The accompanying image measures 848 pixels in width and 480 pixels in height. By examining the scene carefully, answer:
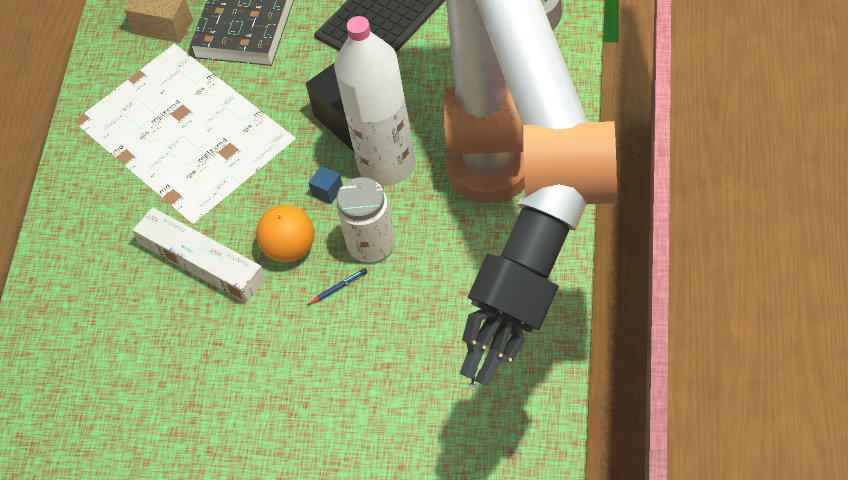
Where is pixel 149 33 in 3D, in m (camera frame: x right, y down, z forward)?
(-0.446, -0.335, 2.512)

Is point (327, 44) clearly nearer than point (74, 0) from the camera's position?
Yes

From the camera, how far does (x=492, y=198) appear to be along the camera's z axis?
2256 mm

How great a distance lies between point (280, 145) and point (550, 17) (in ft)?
1.526

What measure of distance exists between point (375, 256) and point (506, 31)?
1.560 ft

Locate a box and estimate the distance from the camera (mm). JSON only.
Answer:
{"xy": [159, 18], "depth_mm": 2468}

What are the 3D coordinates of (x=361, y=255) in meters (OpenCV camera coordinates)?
(-0.089, 0.022, 2.214)

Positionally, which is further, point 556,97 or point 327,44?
point 327,44

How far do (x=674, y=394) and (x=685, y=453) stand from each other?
11.6 centimetres

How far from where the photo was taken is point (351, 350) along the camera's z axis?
2.156 metres

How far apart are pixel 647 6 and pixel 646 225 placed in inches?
21.87

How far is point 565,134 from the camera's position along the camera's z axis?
1.809 meters

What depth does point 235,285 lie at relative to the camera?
7.186ft

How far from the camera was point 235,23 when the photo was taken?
2476 mm

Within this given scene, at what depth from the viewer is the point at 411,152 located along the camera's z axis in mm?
2289

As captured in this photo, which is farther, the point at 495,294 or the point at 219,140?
the point at 219,140

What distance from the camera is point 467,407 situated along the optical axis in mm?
2088

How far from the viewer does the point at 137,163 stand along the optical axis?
93.67 inches
